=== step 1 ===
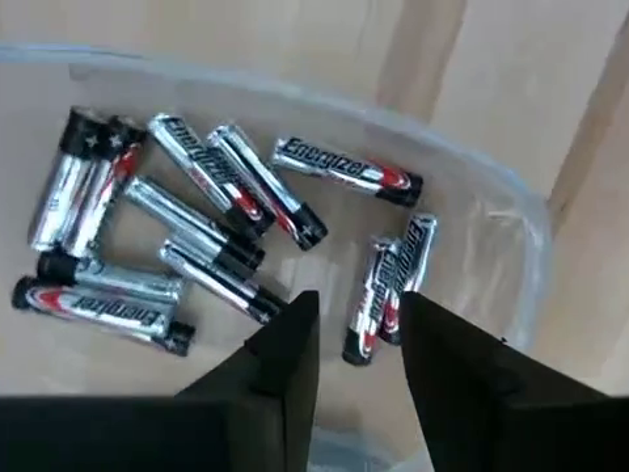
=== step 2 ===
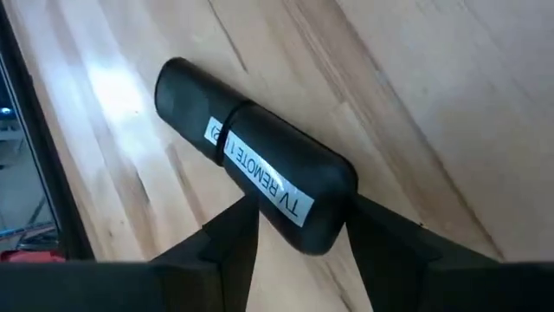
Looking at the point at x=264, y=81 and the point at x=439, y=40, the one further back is the point at x=264, y=81.
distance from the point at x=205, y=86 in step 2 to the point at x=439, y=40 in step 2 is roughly 10.8 cm
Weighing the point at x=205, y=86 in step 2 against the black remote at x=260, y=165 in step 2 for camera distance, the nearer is the black remote at x=260, y=165 in step 2.
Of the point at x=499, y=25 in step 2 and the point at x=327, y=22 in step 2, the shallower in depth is the point at x=499, y=25 in step 2.
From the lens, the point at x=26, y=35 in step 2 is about 34.4 cm away.
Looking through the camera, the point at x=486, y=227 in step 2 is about 10.1 cm away.
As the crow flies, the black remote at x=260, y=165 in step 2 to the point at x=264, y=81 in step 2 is 5.5 cm.
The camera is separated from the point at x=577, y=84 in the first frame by 13.8 cm.
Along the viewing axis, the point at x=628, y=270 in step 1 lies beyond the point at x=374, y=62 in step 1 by 2.4 cm.
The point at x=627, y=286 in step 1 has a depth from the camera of 16.0 cm.
